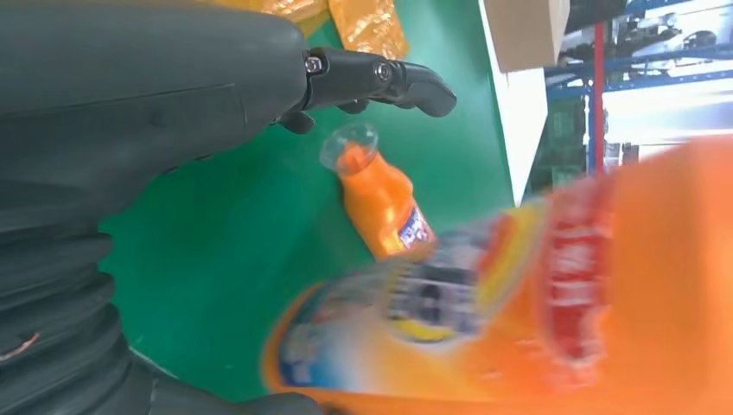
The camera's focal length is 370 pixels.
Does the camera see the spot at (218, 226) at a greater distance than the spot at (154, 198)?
Yes
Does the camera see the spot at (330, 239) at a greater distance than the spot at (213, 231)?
Yes
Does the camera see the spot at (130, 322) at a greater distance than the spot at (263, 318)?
No
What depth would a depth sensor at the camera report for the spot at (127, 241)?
23.6cm
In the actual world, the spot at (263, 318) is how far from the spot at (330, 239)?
11.5cm
